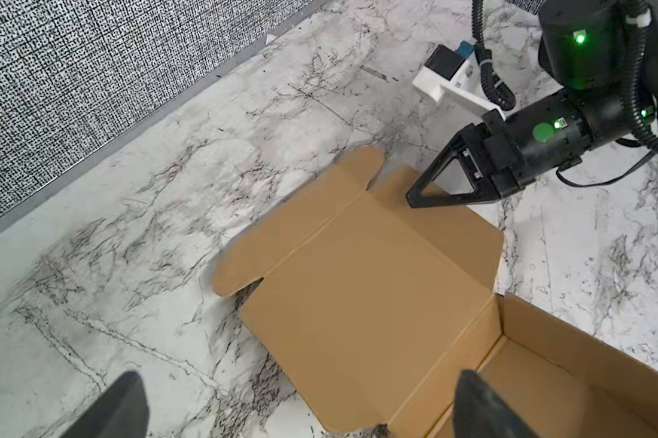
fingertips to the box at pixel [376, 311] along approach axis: 0.173 metres
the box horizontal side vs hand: right
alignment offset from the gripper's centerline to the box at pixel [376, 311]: 0.067 metres right, 0.156 metres down
